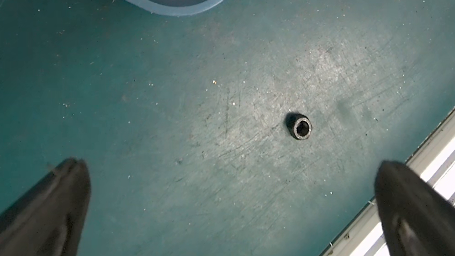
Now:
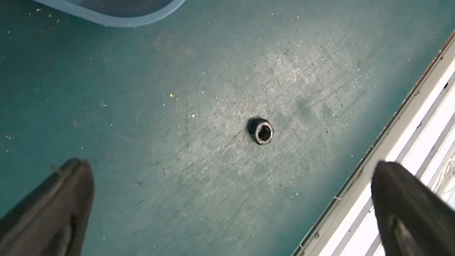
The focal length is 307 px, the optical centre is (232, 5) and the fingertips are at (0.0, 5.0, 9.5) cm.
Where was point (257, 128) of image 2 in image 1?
[296, 123]
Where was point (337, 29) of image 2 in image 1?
[384, 31]
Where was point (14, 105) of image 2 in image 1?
[71, 76]
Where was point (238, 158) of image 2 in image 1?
[275, 150]
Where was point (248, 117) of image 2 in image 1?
[287, 110]
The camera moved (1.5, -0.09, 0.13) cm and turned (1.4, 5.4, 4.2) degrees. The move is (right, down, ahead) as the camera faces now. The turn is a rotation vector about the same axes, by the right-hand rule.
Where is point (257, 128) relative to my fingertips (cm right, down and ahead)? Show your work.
Match in image 1: (296, 123)
Lens distortion: small
Corrected for the turn = (296, 123) rotated by (-1.4, -5.4, -4.2) degrees = (275, 126)
Shift in x = 275 - 257 = 18 px
Pixels from centre = 275 - 232 = 43 px
Depth = (focal length * move right - pixels from centre * move ahead) / shift = (307 * 1.5 - 43 * 0.13) / 18 = (460.5 - 5.59) / 18 = 454.91 / 18 = 25.3 cm
Right of the camera ~ 2.1 cm
Down from the camera ~ 9.4 cm
From the fingertips = (right, down, depth) - fingertips = (2.1, 9.4, 25.3) - (0.0, 5.0, 9.5) = (2.1, 4.4, 15.8) cm
Is that point where the fingertips would close? no
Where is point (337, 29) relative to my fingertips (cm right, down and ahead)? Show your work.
Match in image 1: (384, 31)
Lens distortion: small
Corrected for the turn = (384, 31) rotated by (-1.4, -5.4, -4.2) degrees = (351, 28)
Shift in x = 351 - 337 = 14 px
Pixels from centre = 351 - 232 = 119 px
Depth = (focal length * move right - pixels from centre * move ahead) / shift = (307 * 1.5 - 119 * 0.13) / 14 = (460.5 - 15.47) / 14 = 445.03 / 14 = 31.8 cm
Right of the camera ~ 10.9 cm
Down from the camera ~ 2.3 cm
From the fingertips = (right, down, depth) - fingertips = (10.9, 2.3, 31.8) - (0.0, 5.0, 9.5) = (10.9, -2.7, 22.3) cm
Is that point where the fingertips would close? no
